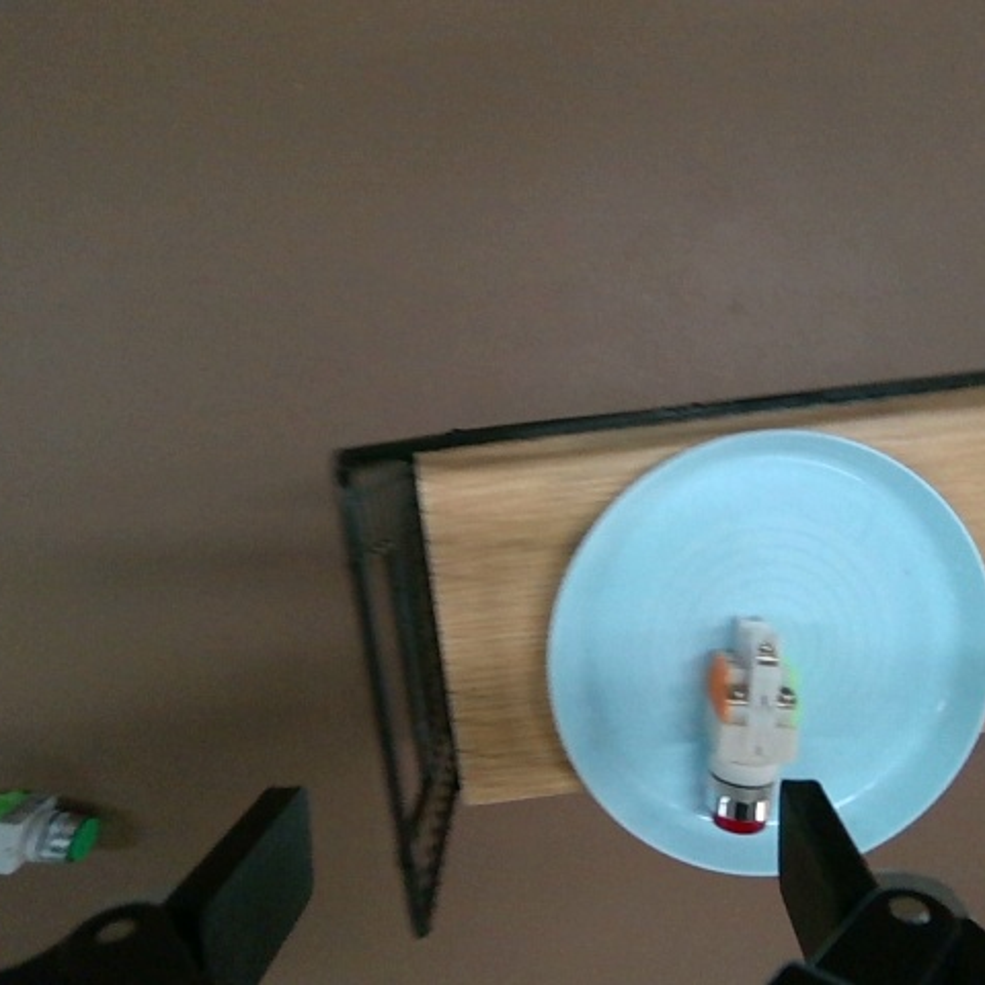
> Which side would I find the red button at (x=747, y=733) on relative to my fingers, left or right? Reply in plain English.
Right, I think.
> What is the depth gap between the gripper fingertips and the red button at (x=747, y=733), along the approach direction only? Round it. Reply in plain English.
The red button at (x=747, y=733): 16 cm.
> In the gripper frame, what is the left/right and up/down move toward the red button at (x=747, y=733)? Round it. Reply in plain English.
It's 7 cm to the right and 5 cm down.
